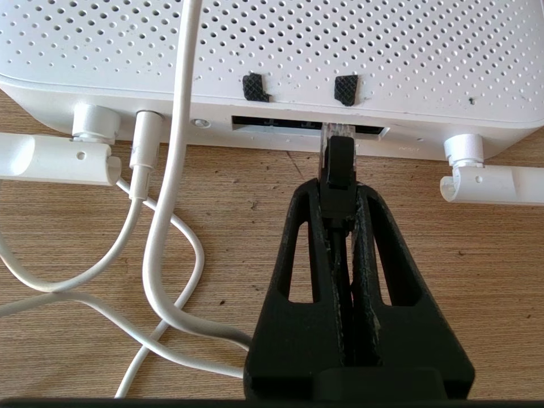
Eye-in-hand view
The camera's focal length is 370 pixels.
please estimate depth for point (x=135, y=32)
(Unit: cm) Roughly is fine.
13
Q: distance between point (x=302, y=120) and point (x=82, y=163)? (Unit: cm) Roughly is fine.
8
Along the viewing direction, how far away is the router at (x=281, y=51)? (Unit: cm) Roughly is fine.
14
